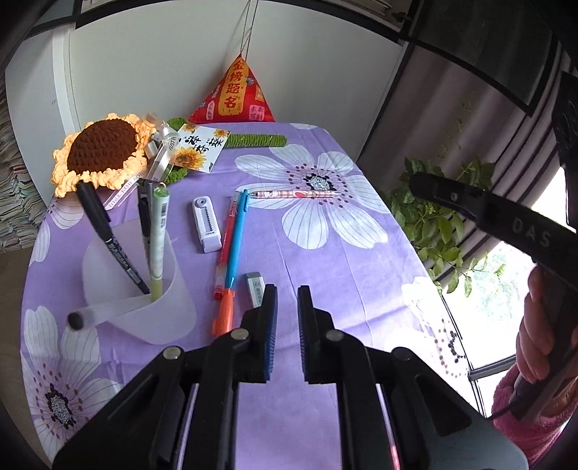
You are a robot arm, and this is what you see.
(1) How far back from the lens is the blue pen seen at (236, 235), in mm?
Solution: Approximately 247 millimeters.
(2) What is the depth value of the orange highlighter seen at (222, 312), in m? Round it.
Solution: 0.19 meters.
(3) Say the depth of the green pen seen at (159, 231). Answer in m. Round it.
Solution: Depth: 0.12 meters.
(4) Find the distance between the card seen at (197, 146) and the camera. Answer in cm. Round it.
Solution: Maybe 30 centimeters.
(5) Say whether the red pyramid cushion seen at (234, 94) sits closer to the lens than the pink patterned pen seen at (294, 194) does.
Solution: No.
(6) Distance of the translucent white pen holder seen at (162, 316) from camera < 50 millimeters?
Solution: No.
